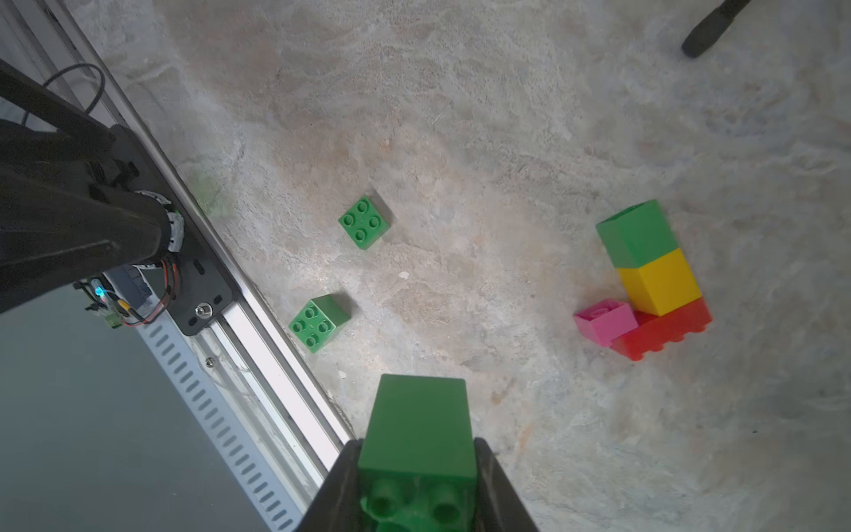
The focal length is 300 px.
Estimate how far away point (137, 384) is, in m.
0.324
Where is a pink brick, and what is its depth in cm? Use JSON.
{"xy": [607, 320], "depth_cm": 23.7}
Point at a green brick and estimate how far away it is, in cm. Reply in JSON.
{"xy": [418, 471], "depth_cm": 7.5}
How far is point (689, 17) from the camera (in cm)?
24.5
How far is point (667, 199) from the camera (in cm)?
25.5
